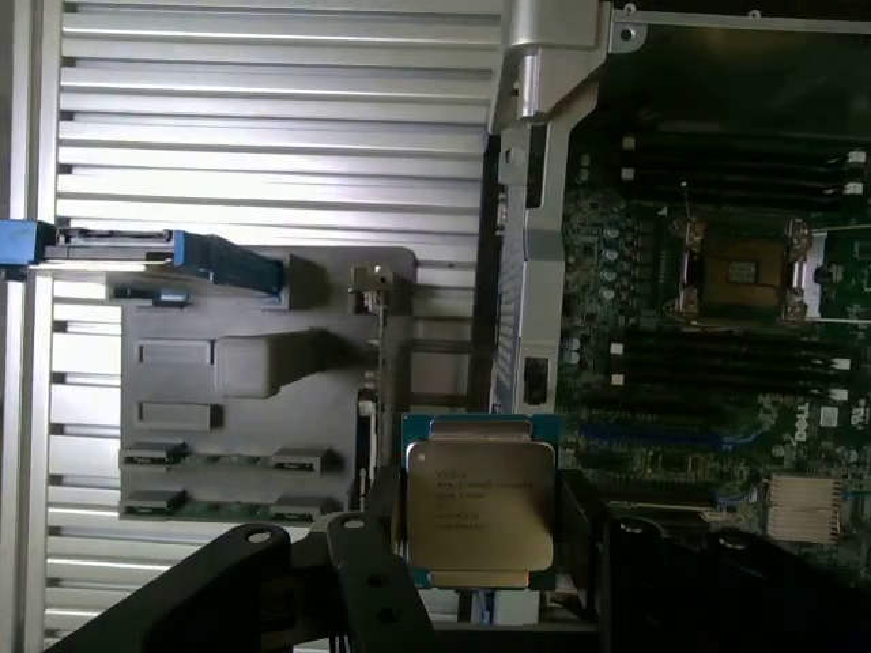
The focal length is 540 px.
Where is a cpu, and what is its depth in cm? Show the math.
Pixel: (479, 502)
Edge pixels: (474, 588), (478, 414)
Size in the image = sqrt((478 - 474)^2 + (588 - 414)^2) = 174 px
Real size ≈ 4.4 cm
Distance from the camera = focal length * real size / size in the image = 540 * 4.4 / 174 = 13.7 cm
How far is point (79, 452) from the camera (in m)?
0.41
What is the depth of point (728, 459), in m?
0.37
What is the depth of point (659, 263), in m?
0.37
